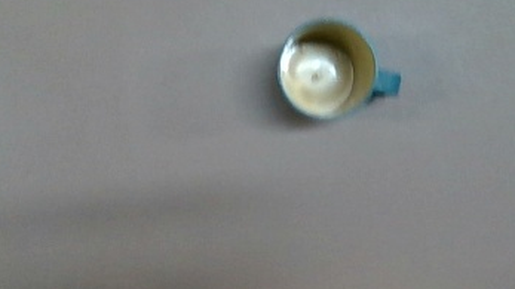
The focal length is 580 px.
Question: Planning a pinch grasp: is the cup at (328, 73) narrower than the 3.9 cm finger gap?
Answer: nope

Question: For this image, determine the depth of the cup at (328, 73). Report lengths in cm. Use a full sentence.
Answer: In camera coordinates, the cup at (328, 73) has a depth of 54.8 cm.

